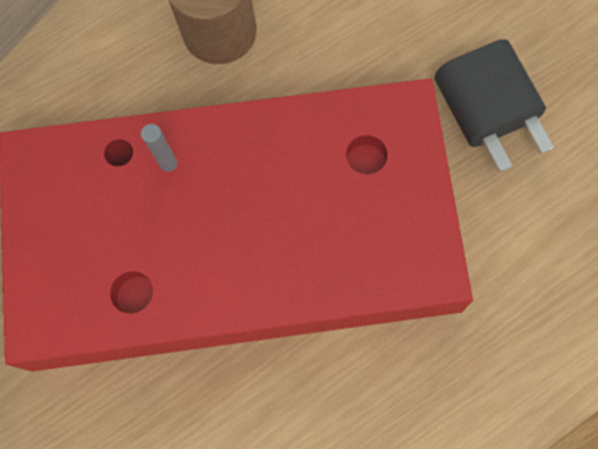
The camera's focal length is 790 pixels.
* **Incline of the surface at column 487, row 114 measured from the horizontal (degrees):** 2
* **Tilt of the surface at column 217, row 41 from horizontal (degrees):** 90
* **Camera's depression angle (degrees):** 74
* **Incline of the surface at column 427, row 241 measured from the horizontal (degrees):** 0
